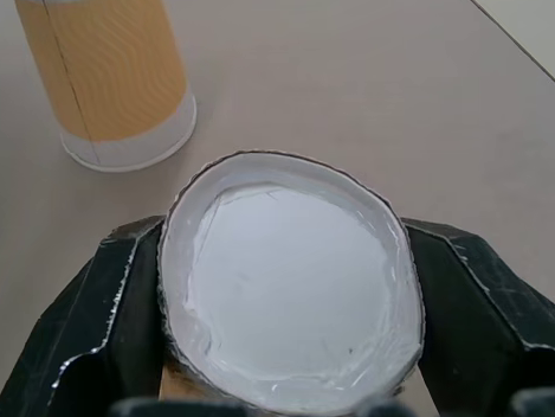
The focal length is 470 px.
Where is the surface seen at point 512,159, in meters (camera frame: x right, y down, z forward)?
(0.110, -0.023, 0.224)

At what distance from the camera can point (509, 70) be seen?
26.9 cm

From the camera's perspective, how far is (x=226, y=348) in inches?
3.04

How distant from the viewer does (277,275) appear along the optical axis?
0.281ft

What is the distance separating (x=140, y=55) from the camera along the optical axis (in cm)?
18.9

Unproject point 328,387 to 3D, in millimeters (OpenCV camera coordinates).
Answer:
(8, 28, 74)

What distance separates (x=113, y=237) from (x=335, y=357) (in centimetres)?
4.4

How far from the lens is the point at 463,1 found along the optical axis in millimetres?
317

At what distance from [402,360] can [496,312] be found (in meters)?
0.018

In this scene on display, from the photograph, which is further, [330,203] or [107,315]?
[330,203]

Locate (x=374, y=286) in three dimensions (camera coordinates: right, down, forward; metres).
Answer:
(0.017, 0.014, 0.084)

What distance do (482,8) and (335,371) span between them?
1.013 ft

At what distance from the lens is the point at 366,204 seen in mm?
95

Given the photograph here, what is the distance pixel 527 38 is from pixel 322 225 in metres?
0.264

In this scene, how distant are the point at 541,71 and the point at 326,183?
23.0cm

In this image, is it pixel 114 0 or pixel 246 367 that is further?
pixel 114 0

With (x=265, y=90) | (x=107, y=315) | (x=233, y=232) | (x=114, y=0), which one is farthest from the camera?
(x=265, y=90)

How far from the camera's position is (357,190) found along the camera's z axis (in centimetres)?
9.6

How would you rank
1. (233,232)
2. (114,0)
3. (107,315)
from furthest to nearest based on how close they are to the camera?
1. (114,0)
2. (233,232)
3. (107,315)

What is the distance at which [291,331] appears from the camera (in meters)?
0.079

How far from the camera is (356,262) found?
0.287 ft

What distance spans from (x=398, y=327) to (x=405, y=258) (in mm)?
14

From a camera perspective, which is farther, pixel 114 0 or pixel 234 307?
pixel 114 0
